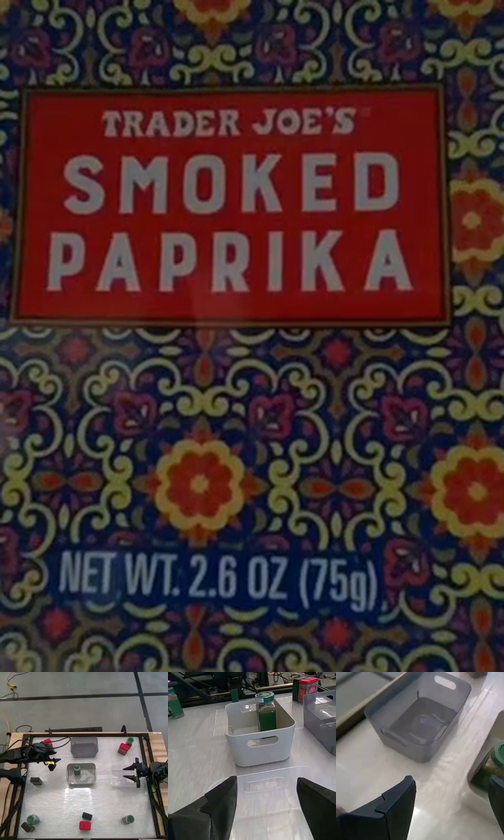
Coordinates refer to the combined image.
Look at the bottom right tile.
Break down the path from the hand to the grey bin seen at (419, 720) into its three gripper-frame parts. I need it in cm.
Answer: It's 5 centimetres left, 1 centimetre up and 28 centimetres forward.
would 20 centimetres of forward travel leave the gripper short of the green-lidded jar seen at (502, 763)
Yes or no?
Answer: No
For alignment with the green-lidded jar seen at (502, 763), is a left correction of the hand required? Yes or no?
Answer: No
